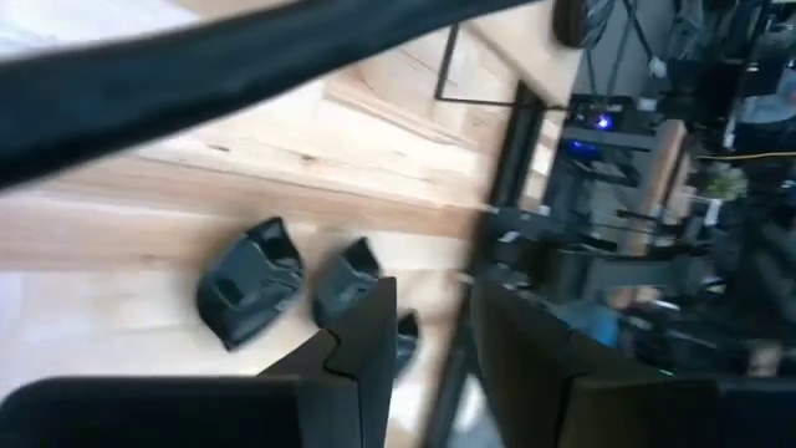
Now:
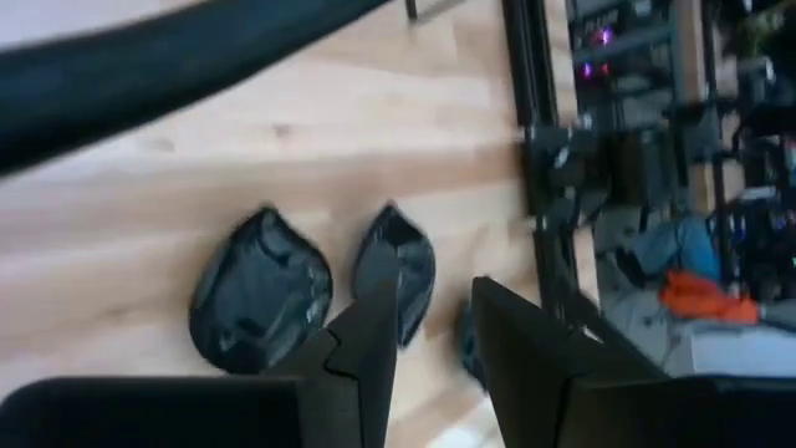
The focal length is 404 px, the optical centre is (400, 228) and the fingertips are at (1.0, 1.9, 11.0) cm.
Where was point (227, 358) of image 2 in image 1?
[214, 317]
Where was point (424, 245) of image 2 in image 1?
[376, 273]
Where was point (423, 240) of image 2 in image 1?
[377, 269]
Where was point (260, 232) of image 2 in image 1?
[266, 233]
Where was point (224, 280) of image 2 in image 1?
[229, 260]
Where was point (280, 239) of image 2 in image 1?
[278, 242]
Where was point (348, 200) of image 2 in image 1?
[334, 224]
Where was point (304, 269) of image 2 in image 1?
[287, 269]
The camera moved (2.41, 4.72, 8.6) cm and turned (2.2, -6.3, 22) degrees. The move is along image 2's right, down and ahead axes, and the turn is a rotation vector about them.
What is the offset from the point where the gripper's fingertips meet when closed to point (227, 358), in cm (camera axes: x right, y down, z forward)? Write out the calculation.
Match in image 1: (214, 317)
Lens distortion: small
With the camera's turn undone = (214, 317) rotated by (-2.2, 6.3, -22) degrees = (310, 383)
Parallax in x = 310 - 227 = 83 px
Pixels from centre = 310 - 400 = -90 px
Depth = (focal length * move right - pixels from centre * move ahead) / parallax = (404 * 2.41 - (-90) * 8.6) / 83 = (973.64 - (-774)) / 83 = 1747.64 / 83 = 21.1 cm
Right of the camera = (x - centre x) * depth / focal length = (227 - 400) * 21.1 / 404 = -9.0 cm
Down from the camera = (y - centre y) * depth / focal length = (358 - 228) * 21.1 / 404 = 6.8 cm
From the fingertips = (right, down, depth) - fingertips = (-9.0, 6.8, 21.1) - (1.0, 1.9, 11.0) = (-10.0, 4.9, 10.1) cm
Would the fingertips close on that exact spot? no
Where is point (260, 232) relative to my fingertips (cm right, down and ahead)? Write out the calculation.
Match in image 1: (266, 233)
Lens distortion: small
With the camera's turn undone = (266, 233) rotated by (-2.2, 6.3, -22) degrees = (326, 288)
Parallax in x = 326 - 260 = 66 px
Pixels from centre = 326 - 400 = -74 px
Depth = (focal length * move right - pixels from centre * move ahead) / parallax = (404 * 2.41 - (-74) * 8.6) / 66 = (973.64 - (-636.4)) / 66 = 1610.04 / 66 = 24.4 cm
Right of the camera = (x - centre x) * depth / focal length = (260 - 400) * 24.4 / 404 = -8.5 cm
Down from the camera = (y - centre y) * depth / focal length = (232 - 228) * 24.4 / 404 = 0.2 cm
From the fingertips = (right, down, depth) - fingertips = (-8.5, 0.2, 24.4) - (1.0, 1.9, 11.0) = (-9.5, -1.7, 13.4) cm
Would the fingertips close on that exact spot? no
